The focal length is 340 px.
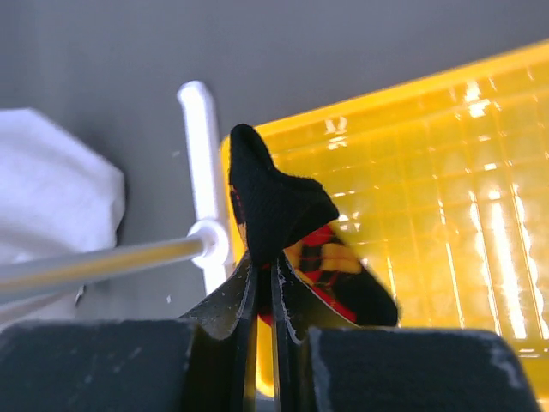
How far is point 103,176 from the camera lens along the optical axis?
0.42 meters

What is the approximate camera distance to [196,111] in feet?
1.28

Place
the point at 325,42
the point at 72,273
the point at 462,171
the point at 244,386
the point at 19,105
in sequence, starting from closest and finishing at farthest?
1. the point at 244,386
2. the point at 72,273
3. the point at 462,171
4. the point at 325,42
5. the point at 19,105

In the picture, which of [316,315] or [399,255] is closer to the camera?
[316,315]

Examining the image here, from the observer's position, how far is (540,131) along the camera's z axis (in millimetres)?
272

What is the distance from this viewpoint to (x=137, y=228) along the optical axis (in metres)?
0.45

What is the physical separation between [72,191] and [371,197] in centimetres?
34.2

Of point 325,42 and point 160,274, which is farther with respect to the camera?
point 160,274

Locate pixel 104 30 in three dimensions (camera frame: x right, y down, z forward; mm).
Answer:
(-247, -258, 481)

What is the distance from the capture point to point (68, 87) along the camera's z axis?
0.51 meters

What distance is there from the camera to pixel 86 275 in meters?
0.23

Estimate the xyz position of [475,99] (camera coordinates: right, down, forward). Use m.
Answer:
(0.169, -0.092, 0.279)

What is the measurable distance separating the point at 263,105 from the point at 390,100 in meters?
0.15

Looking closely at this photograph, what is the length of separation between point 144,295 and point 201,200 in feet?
0.54

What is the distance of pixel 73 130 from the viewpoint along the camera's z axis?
504mm

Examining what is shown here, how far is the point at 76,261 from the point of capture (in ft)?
0.74

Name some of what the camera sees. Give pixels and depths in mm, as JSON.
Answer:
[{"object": "white sock", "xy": [51, 180], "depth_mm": 381}, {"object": "tray floor", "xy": [446, 154], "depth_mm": 300}]

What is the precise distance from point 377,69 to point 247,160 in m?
0.27
